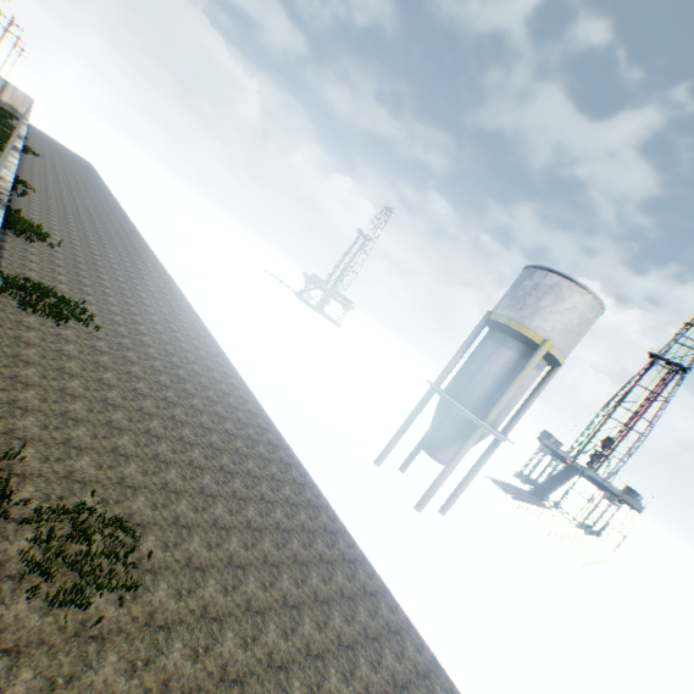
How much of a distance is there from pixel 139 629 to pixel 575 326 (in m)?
18.8

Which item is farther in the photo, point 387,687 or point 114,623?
point 387,687

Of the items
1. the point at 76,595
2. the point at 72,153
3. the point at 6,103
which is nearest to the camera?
the point at 76,595

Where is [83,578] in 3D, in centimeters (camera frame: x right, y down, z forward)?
(-393, 346, 576)

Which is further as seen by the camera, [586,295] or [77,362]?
[586,295]

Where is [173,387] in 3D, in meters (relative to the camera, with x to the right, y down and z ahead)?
(-6.02, 1.39, 13.37)

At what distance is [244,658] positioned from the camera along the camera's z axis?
6557 mm

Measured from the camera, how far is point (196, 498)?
9.20 m

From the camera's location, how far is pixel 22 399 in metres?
8.27

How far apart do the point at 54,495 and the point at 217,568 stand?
3.31 metres

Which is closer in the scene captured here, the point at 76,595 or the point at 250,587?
the point at 76,595

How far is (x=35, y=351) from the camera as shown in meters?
10.0

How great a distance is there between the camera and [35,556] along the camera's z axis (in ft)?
18.8

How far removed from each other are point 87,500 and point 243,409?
8507mm

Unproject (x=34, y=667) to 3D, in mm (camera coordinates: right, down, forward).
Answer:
(-3773, 3871, 4666)

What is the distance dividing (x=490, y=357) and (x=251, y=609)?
1508cm

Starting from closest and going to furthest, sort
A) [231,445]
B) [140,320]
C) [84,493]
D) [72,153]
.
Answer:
[84,493] < [231,445] < [140,320] < [72,153]

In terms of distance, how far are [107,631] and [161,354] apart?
1102 centimetres

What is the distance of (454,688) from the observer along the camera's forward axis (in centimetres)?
935

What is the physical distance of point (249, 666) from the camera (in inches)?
255

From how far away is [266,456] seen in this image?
525 inches

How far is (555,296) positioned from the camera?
17911 millimetres

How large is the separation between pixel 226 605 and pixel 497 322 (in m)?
16.4
